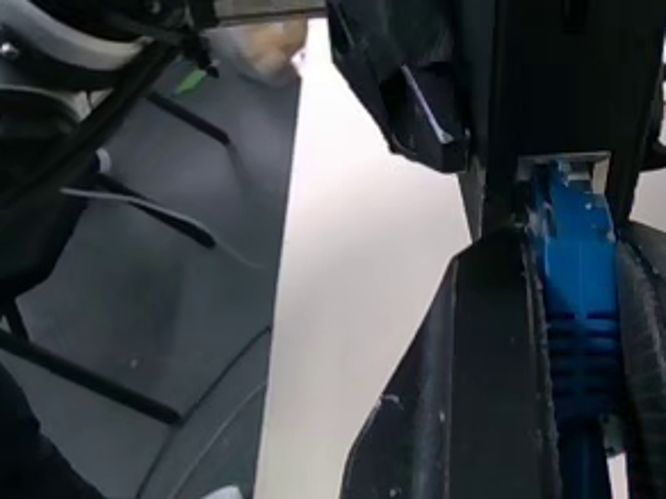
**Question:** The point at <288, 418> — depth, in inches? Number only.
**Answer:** 12.6

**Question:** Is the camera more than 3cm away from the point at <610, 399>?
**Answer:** Yes.

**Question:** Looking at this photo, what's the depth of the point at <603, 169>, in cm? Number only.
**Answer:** 10.1

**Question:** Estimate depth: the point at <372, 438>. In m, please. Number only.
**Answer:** 0.070

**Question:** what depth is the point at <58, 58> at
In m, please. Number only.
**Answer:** 0.269

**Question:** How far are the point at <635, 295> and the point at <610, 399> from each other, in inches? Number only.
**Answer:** 0.4

